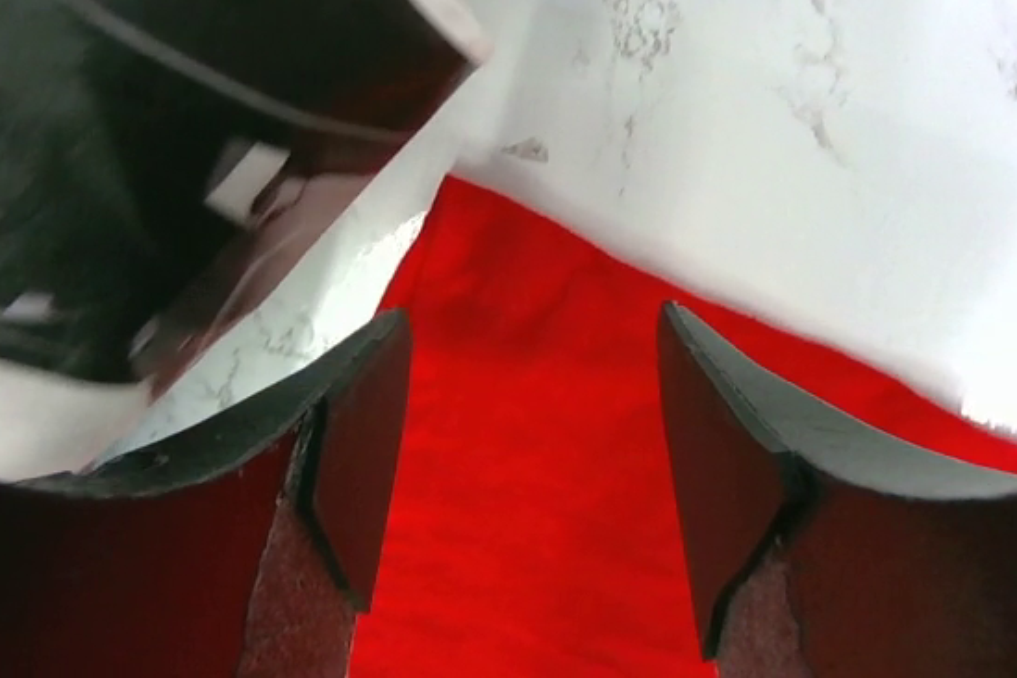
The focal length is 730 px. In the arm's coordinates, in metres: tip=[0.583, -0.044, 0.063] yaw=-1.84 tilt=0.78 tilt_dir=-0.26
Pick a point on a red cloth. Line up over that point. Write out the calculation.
Red cloth: pixel (534, 565)
Going straight down, the gripper lands at: (533, 288)
Gap right in the image ≈ 0.000 m
Gap up in the image ≈ -0.081 m
Image right, in the arm's axes = (cos(yaw), sin(yaw)) = (cos(-1.84), sin(-1.84)) = (-0.266, -0.964)
Image up, in the arm's axes = (-sin(yaw), cos(yaw)) = (0.964, -0.266)
Move = gap right × image right + gap up × image up = 0.000 × (-0.266, -0.964) + (-0.081) × (0.964, -0.266) = (-0.078, 0.022) m
Target = tip + move = (0.583, -0.044) + (-0.078, 0.022) = (0.505, -0.022) m
Distance to move = √((-0.078)² + 0.022²) = 0.081 m
Already lined up (within 0.02 m)? 0.081 ≥ 0.02, so no
